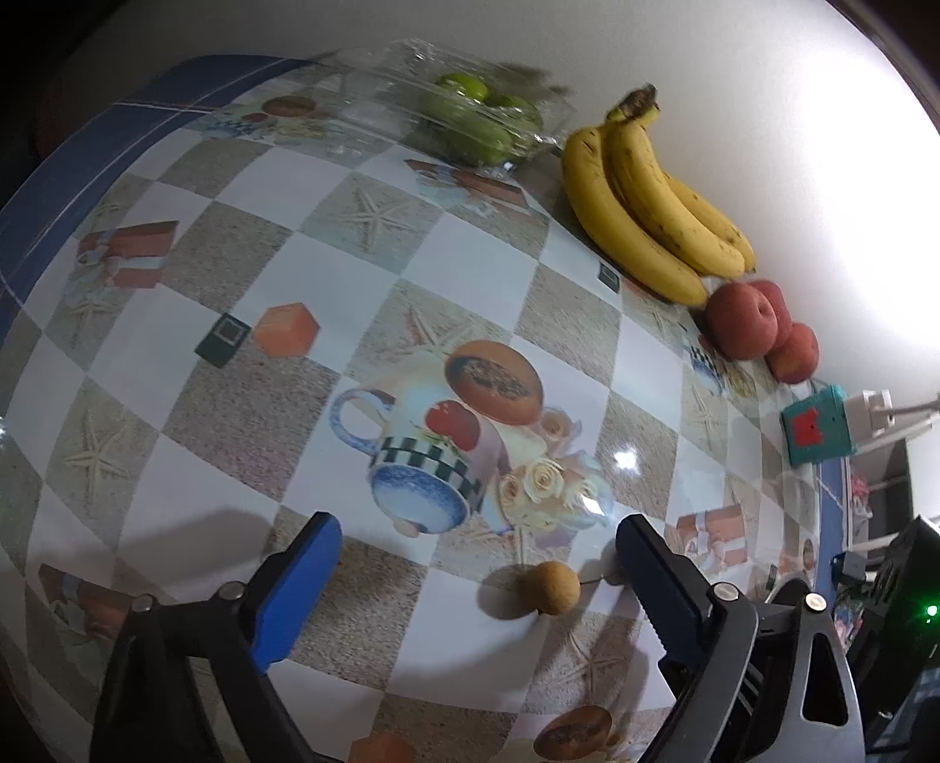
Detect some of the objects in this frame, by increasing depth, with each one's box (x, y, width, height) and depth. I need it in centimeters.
1. round brown fruit: [522, 561, 58, 54]; 13.6 cm
2. round brown fruit: [445, 340, 98, 86]; 17.8 cm
3. green fruit: [445, 112, 69, 54]; 20.2 cm
4. yellow banana: [609, 119, 136, 159]; 20.2 cm
5. yellow banana: [562, 127, 146, 180]; 21.8 cm
6. green fruit: [486, 93, 57, 37]; 22.7 cm
7. yellow banana: [664, 172, 92, 100]; 23.3 cm
8. red peach: [705, 282, 73, 78]; 24.1 cm

